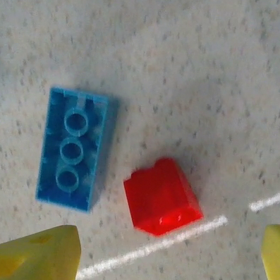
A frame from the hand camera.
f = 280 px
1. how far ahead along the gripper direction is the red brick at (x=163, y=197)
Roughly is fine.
0.05 metres
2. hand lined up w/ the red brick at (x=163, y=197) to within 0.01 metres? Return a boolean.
False
